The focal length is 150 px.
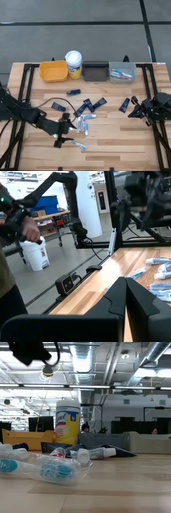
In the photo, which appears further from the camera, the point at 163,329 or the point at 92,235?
the point at 92,235

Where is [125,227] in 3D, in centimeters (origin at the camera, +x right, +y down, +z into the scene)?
(11.4, -8.2, 42.8)

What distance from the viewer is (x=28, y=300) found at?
224.7cm

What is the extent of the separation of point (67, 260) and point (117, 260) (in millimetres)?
2892

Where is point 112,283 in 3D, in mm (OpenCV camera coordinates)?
(87, 85, 483)

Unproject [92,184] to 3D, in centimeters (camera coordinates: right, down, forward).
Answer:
(23.1, -214.5, 463.1)

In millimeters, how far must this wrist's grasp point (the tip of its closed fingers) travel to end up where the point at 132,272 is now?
437

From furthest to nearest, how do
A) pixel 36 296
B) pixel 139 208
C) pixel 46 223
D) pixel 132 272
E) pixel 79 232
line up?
pixel 46 223 → pixel 36 296 → pixel 79 232 → pixel 132 272 → pixel 139 208

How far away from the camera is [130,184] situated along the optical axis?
1.242ft

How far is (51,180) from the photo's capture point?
73.8 cm

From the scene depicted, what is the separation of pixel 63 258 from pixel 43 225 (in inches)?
49.18

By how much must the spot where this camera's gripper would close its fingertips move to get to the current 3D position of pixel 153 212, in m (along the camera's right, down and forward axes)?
(0.143, -0.130, 0.266)

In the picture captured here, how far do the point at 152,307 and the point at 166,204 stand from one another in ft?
1.22

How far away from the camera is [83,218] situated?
4.68m

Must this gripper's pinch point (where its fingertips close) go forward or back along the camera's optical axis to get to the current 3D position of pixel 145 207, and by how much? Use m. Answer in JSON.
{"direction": "forward", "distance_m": 0.291}

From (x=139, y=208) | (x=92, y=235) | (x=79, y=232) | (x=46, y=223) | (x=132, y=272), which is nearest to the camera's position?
(x=139, y=208)

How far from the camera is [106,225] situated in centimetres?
544.1

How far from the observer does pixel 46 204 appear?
146.69 inches

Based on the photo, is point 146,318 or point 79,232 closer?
point 146,318

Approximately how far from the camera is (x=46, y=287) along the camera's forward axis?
2498mm

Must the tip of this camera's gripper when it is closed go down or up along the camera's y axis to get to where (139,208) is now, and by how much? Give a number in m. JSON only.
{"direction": "up", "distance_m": 0.153}

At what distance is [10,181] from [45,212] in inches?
91.15

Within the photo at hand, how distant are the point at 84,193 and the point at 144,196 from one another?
445.3cm

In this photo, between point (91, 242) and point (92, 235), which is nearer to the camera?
point (91, 242)

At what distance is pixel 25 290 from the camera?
8.260 ft

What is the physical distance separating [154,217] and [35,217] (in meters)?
3.35

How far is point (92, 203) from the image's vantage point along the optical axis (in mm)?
4654
